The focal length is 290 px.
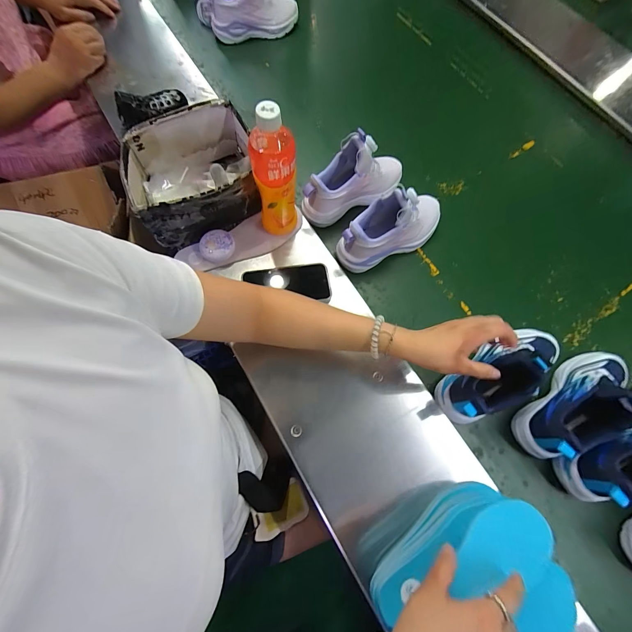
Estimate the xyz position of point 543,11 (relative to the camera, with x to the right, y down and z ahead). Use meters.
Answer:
(0.615, -0.825, 0.794)

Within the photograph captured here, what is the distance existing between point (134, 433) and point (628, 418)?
580 mm

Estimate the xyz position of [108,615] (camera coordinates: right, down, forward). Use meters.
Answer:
(-0.116, 0.168, 0.165)

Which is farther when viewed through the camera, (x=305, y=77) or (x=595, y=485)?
(x=305, y=77)

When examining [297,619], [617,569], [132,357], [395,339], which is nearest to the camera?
[132,357]

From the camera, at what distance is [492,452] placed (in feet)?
1.538

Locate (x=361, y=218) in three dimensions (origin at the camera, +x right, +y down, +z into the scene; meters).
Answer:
(0.081, -0.173, 0.519)

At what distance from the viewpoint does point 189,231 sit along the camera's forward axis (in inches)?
19.82

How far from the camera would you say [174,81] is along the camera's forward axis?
66.7cm

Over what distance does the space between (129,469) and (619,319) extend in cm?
105.8

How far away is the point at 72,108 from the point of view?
2.448 ft

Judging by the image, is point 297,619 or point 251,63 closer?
point 251,63

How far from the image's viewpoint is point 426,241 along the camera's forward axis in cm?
58.7

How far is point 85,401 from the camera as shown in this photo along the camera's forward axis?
0.184m

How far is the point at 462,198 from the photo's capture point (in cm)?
63.1

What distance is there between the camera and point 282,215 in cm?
50.1

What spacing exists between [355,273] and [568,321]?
0.408 metres

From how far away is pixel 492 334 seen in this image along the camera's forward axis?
1.213 feet

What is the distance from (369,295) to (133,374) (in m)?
0.424

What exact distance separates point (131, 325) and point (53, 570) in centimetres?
14.5

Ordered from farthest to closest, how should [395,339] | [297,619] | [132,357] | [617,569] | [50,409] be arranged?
[297,619] → [617,569] → [395,339] → [132,357] → [50,409]

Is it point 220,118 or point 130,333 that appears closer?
point 130,333

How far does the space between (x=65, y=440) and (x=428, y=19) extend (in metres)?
1.223
